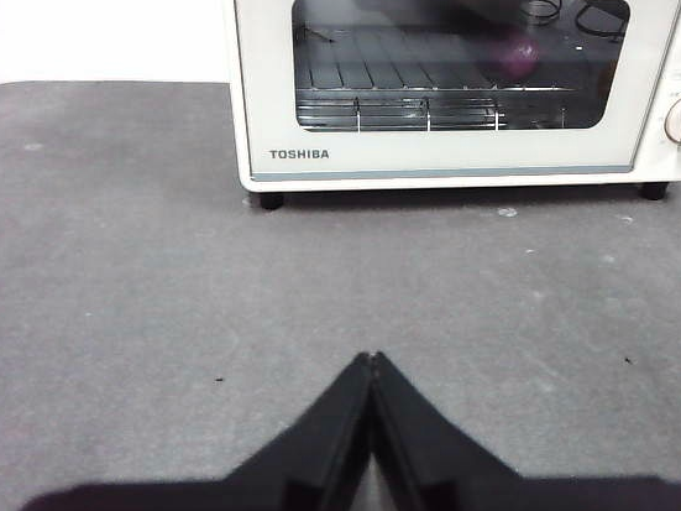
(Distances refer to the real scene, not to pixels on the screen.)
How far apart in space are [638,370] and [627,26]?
230 mm

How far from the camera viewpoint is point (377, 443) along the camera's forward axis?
111mm

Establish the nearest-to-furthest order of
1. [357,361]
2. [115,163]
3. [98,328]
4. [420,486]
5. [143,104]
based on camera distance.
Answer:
1. [420,486]
2. [357,361]
3. [98,328]
4. [115,163]
5. [143,104]

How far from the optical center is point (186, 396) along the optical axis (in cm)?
28.3

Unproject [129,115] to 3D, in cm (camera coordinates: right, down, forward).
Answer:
(-22.5, -14.9, 61.7)

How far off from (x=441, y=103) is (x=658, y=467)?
25.8 centimetres

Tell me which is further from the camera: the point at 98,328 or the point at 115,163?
the point at 115,163

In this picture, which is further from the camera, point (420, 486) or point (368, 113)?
point (368, 113)

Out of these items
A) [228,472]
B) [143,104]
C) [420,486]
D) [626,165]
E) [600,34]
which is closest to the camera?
[420,486]

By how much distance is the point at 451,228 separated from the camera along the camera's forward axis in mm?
420

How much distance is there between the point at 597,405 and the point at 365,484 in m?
0.124

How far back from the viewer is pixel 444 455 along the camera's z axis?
83 millimetres

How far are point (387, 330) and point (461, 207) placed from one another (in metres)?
0.167

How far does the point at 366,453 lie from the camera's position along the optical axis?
11.3 cm

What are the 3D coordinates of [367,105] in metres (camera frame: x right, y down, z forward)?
(0.019, -0.103, 0.386)

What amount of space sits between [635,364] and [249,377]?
0.683 ft

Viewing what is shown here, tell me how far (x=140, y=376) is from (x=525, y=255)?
10.18 inches

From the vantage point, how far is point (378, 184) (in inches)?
16.08

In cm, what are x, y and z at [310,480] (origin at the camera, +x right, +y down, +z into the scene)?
(-0.4, 3.1, 7.8)

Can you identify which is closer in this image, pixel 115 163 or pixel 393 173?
pixel 393 173

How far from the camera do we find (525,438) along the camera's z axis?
0.259 metres

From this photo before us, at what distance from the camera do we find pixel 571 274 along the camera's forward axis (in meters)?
0.369

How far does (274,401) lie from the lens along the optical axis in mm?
280
